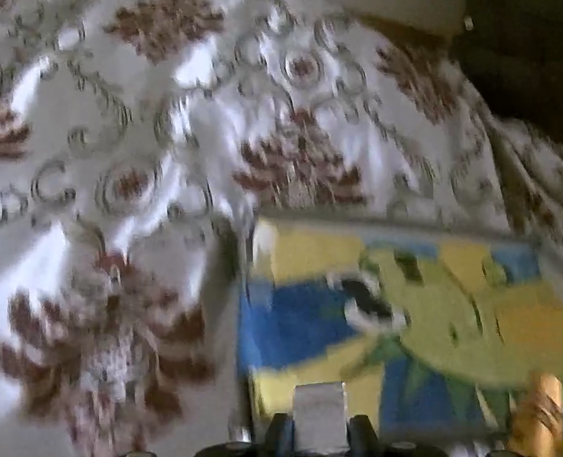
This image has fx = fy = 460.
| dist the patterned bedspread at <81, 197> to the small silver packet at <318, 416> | 335 mm |
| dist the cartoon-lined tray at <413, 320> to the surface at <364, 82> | 383 mm |
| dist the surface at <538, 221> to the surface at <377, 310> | 331 mm |
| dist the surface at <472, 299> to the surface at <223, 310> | 244 mm |
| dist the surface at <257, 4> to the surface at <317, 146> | 263 mm |
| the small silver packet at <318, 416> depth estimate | 134 mm |
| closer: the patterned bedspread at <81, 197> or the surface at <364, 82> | The patterned bedspread at <81, 197> |
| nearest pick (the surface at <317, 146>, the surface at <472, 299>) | The surface at <472, 299> |
